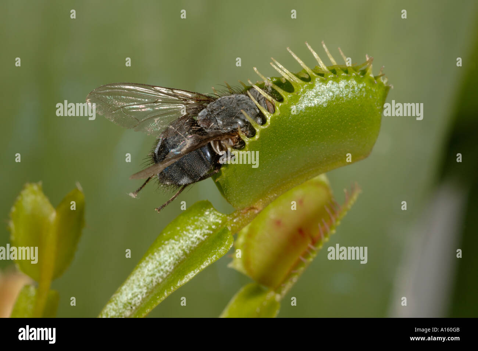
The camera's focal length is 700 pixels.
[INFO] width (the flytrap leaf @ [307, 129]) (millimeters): 10
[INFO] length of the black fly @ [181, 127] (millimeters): 15
